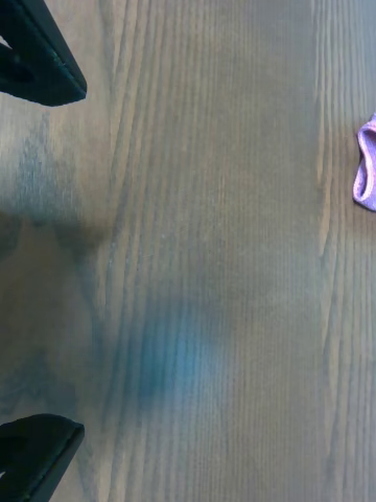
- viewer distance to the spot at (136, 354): 19.5 cm
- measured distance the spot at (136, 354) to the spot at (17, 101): 15.1 cm
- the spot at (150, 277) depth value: 20.4 cm
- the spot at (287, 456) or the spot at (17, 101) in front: The spot at (17, 101)
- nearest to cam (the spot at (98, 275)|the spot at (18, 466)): The spot at (18, 466)
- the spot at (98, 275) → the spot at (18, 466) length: 12.1 cm
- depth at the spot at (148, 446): 19.3 cm
